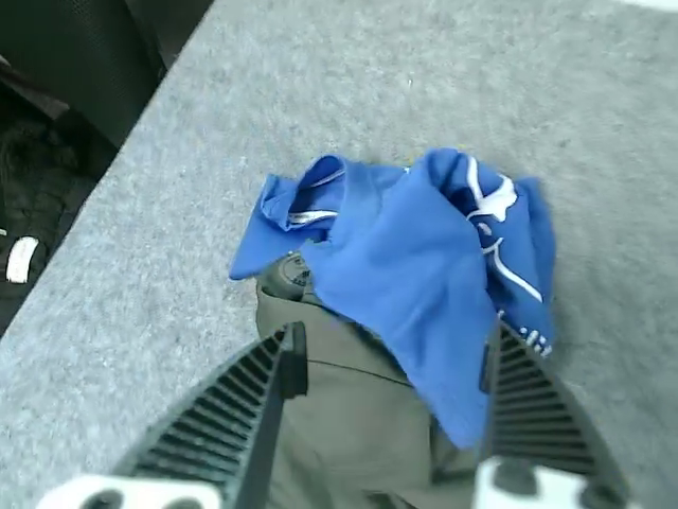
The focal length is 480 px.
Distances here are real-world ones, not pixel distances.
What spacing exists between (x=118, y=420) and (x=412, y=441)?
20.5cm

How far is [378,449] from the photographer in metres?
0.269

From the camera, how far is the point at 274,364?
11.2 cm

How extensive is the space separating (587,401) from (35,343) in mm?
384

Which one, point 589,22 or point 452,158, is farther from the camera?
point 589,22

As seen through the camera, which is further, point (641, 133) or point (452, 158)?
point (641, 133)

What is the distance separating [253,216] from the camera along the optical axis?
0.339 meters

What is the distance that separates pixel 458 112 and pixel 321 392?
0.222 metres

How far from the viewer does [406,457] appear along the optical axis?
26.6 cm

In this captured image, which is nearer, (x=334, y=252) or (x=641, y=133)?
(x=334, y=252)

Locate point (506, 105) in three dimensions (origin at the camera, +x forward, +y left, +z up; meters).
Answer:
(0.347, -0.122, 0.109)

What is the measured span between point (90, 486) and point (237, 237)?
29.0 cm

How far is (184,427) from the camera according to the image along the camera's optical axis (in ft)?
0.299

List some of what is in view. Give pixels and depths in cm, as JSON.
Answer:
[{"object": "olive shirt", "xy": [339, 436], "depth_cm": 27.4}]

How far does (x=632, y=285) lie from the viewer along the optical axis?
298mm

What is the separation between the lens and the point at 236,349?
0.331 m

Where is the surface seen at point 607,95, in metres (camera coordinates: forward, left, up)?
(0.337, -0.189, 0.112)

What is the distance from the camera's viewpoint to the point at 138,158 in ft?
1.284
